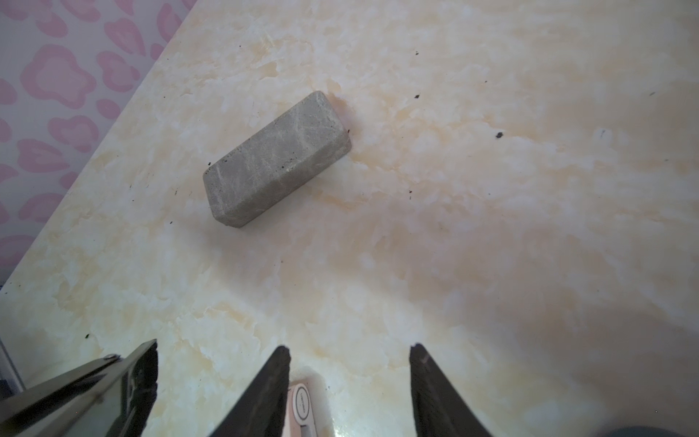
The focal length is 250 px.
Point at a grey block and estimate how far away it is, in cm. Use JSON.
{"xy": [275, 159], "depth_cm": 24.9}
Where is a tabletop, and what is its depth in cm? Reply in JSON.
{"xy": [492, 190], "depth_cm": 21.3}
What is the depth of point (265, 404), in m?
0.069
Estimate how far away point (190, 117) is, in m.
0.367
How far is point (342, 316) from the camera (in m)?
0.219
